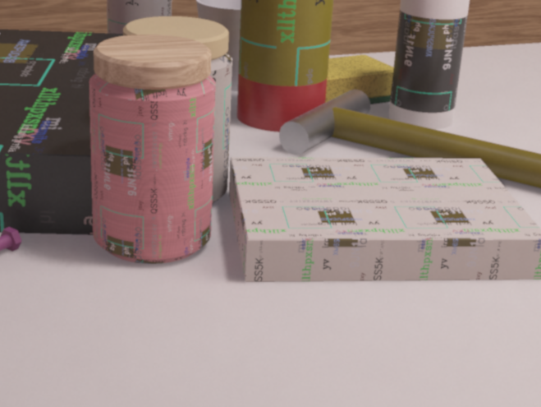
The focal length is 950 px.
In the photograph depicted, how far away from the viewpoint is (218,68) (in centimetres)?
60.2

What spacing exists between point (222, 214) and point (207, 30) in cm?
12.1

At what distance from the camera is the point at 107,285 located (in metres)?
0.537

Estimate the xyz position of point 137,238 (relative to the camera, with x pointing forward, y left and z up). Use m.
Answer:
(0.550, 0.077, -0.020)

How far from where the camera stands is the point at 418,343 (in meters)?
0.498

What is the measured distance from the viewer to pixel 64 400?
0.437 m

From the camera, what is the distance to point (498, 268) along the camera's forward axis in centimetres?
56.4

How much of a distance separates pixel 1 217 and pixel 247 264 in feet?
0.529

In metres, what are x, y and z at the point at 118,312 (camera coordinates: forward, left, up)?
(0.511, 0.082, -0.058)

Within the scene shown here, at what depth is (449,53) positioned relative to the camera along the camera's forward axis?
79.0 centimetres

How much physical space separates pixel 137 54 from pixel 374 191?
0.180m

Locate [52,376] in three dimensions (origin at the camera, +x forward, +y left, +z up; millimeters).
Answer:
(453, 104, -83)

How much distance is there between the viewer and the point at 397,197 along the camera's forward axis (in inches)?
23.76

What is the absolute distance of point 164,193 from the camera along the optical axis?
541 mm

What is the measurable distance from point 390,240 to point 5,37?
43.3 cm

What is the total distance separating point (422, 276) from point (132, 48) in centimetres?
21.4

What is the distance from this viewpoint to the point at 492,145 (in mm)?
711
